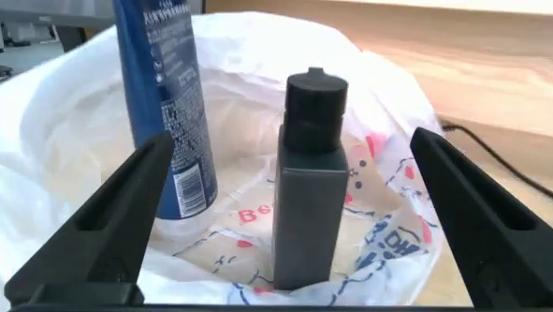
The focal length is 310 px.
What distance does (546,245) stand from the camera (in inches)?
2.85

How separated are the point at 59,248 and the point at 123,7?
118 mm

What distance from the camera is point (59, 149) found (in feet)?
0.661

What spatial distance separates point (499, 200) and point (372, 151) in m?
0.203

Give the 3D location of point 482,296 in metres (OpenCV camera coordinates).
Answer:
(0.055, 0.038, 0.083)

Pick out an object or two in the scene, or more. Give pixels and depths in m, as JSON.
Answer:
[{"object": "barcode", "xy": [191, 185], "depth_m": 0.204}]

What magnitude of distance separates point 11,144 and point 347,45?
10.14 inches

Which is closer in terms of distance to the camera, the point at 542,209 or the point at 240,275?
the point at 240,275

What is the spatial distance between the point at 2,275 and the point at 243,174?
191 mm

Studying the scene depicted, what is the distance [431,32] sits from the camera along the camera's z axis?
16.89 inches

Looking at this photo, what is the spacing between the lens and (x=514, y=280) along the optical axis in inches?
2.82

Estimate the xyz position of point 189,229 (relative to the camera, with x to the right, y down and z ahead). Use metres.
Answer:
(-0.064, 0.053, 0.222)

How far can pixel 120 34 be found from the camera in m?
0.146

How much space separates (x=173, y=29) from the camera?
177 millimetres

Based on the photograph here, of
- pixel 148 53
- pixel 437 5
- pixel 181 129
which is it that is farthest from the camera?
pixel 437 5

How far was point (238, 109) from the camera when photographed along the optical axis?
0.321 meters

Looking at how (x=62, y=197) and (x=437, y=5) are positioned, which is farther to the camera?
(x=437, y=5)

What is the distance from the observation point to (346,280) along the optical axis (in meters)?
0.174
